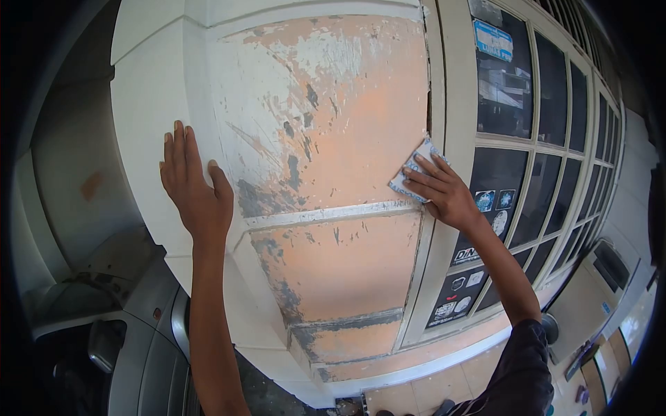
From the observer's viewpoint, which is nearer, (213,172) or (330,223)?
(213,172)

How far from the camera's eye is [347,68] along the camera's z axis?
247 mm

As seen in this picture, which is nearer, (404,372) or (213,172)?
(213,172)

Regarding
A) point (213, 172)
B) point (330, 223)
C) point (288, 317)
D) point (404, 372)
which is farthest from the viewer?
point (404, 372)

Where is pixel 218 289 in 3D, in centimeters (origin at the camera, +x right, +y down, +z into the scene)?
(-14.6, 10.2, 23.0)

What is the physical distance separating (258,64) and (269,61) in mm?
17

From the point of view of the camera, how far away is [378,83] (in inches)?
10.20

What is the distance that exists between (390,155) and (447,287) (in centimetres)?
46.2

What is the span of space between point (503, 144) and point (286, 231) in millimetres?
472

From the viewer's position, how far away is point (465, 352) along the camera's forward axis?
2.997ft

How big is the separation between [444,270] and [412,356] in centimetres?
59.0

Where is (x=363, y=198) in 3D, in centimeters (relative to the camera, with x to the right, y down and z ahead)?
(4.9, -1.6, 34.5)

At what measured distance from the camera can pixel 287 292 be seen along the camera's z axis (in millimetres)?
439

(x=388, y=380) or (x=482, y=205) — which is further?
(x=388, y=380)

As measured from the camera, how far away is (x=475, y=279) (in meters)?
0.542

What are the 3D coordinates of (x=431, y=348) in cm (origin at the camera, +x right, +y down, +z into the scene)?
(44.8, 63.9, 74.1)

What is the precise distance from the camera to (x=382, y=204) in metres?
0.371

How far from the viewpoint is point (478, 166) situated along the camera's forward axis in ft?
6.899

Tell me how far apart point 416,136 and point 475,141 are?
0.135 meters

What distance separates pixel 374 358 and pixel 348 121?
32.97 inches

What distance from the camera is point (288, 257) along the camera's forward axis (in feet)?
1.280

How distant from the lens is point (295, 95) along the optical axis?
260 mm

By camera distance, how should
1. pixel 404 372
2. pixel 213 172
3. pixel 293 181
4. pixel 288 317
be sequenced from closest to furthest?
pixel 213 172 < pixel 293 181 < pixel 288 317 < pixel 404 372
